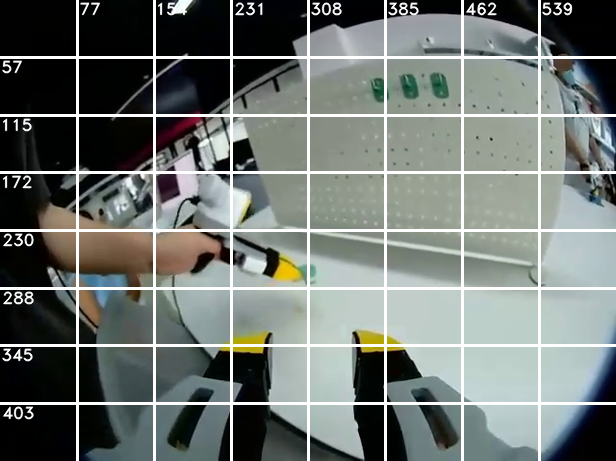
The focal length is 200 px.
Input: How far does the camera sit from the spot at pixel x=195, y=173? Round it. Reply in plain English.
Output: 75 centimetres from the camera.
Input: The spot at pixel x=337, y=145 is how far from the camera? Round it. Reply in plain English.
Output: Estimated at 37 centimetres.
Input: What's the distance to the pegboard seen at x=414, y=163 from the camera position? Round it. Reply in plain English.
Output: It's roughly 31 centimetres from the lens.
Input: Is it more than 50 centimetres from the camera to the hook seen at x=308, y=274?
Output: No.
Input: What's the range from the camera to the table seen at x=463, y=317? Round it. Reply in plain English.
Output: Roughly 22 centimetres.
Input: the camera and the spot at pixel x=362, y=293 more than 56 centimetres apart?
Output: No.
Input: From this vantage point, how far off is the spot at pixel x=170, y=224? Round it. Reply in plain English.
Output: The spot at pixel x=170, y=224 sits about 68 centimetres away.
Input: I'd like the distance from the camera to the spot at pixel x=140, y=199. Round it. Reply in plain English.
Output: I'd estimate 328 centimetres.
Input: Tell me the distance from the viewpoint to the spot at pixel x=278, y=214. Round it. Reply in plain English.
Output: About 60 centimetres from the camera.
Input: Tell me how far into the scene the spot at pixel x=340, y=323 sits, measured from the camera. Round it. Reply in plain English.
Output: 29 centimetres.
